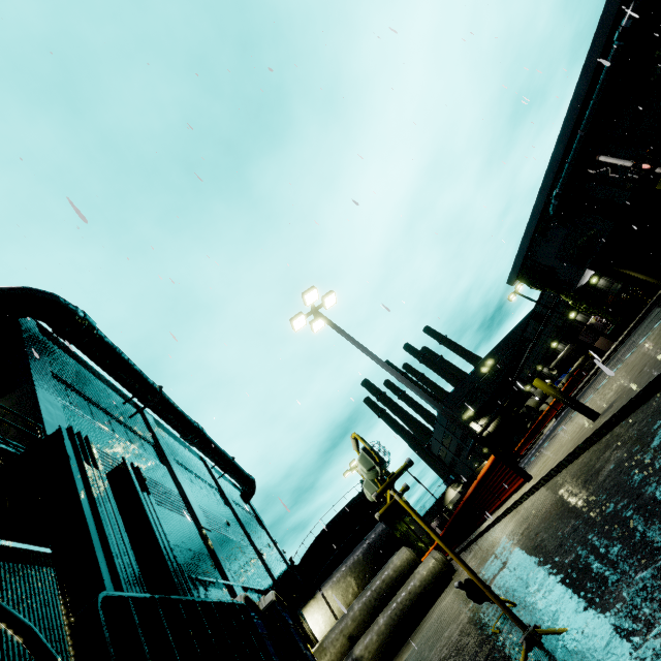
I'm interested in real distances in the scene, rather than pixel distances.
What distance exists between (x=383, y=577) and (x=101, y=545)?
1341cm

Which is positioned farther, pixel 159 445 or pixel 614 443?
pixel 159 445

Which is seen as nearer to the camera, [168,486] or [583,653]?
[583,653]

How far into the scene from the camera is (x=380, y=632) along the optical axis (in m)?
10.3

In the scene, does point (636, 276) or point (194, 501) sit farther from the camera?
point (636, 276)

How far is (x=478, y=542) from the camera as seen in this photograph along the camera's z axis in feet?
39.8

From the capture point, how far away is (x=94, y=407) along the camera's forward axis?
42.4 feet

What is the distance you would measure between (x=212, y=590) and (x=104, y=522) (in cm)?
1288

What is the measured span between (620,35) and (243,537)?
118 feet

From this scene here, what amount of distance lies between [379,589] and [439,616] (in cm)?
445

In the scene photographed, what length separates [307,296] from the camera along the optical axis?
1377 cm

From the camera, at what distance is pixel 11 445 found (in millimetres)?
7094

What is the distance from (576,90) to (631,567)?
98.5 feet

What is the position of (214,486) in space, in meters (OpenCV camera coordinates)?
(-7.66, 10.31, 21.78)

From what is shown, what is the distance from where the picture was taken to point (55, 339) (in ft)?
43.1

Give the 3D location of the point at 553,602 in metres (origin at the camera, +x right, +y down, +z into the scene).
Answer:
(1.76, 2.15, 2.61)

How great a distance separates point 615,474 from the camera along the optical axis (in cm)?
353

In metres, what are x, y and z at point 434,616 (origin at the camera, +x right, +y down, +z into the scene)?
(2.67, 7.35, 8.51)

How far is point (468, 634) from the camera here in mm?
4203

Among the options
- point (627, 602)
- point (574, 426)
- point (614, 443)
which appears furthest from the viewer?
point (574, 426)

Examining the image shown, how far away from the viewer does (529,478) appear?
9.20m

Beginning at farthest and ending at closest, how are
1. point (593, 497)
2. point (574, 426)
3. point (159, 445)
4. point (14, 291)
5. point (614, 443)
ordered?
point (159, 445) > point (14, 291) > point (574, 426) > point (614, 443) > point (593, 497)

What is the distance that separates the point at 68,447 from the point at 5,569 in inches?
241
